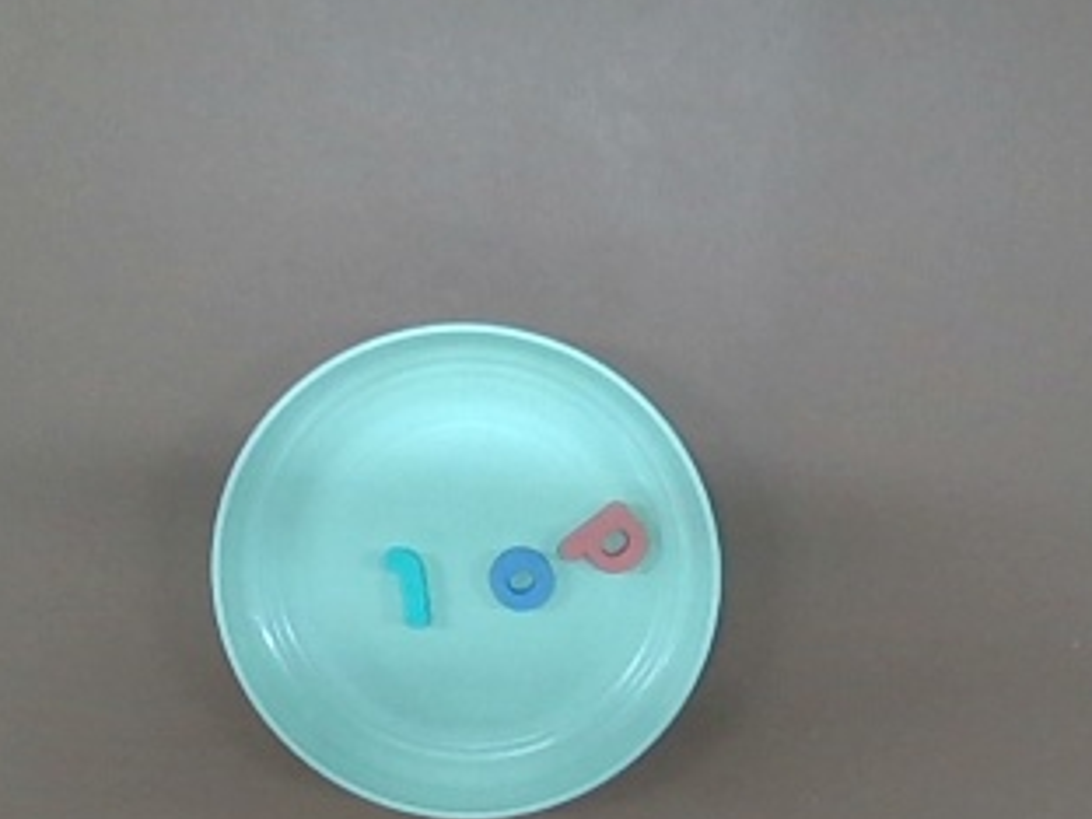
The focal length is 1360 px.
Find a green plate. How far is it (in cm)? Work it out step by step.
Position in the image: (463, 547)
Edge pixels: (215, 572), (719, 572)
Span in the image = 719 - 215 = 504 px
Actual span ≈ 19.7 cm
Depth = focal length × actual span / span in the image = 1360 × 19.7 / 504 = 53.2 cm
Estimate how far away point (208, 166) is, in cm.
52.7
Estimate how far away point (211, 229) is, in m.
0.532
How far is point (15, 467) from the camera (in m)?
0.550
